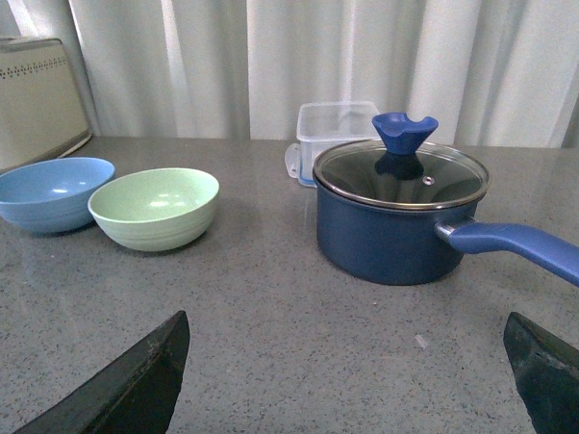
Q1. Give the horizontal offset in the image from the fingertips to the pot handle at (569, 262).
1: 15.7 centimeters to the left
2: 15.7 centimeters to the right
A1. 2: 15.7 centimeters to the right

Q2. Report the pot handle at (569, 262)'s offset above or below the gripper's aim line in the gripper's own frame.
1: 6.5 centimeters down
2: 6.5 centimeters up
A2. 1: 6.5 centimeters down

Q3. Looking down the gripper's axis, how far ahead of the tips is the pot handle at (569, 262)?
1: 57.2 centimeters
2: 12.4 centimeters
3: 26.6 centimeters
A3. 2: 12.4 centimeters

